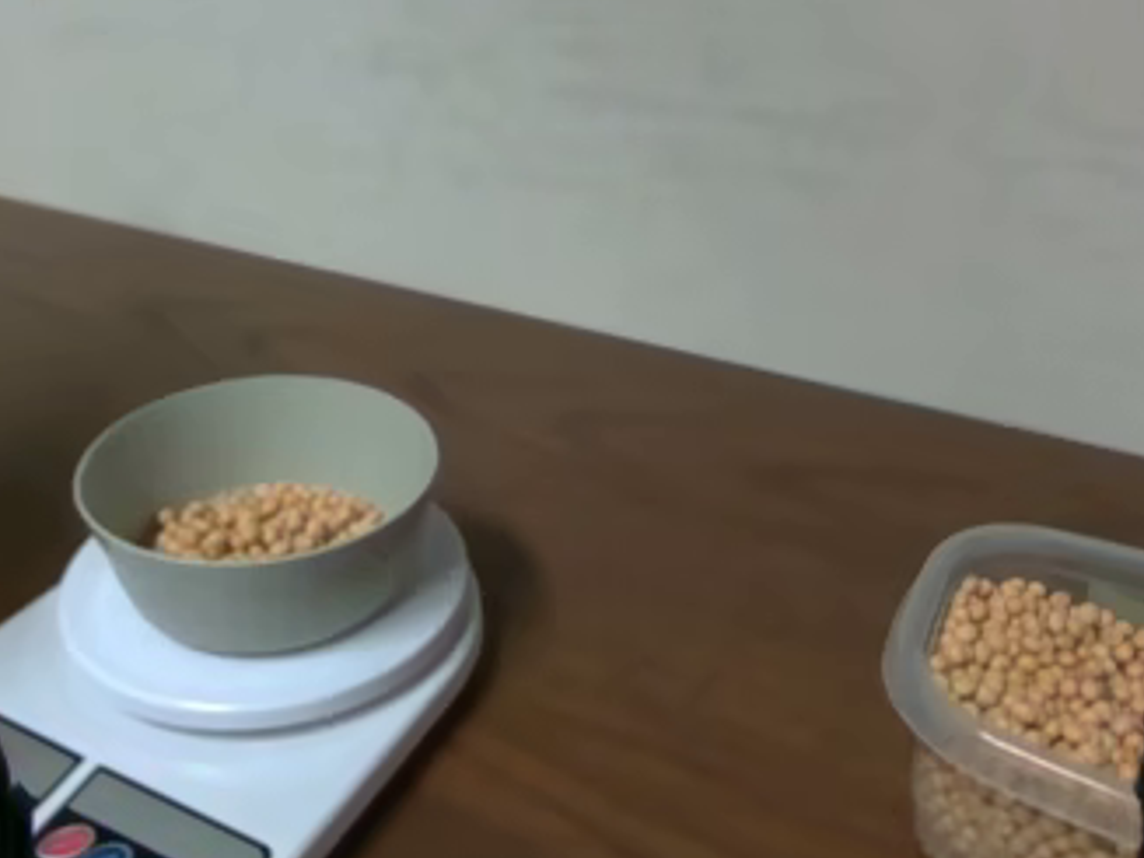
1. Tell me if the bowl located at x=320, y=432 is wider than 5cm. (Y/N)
Y
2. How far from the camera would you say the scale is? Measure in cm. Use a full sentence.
In this image, the depth of the scale is roughly 34cm.
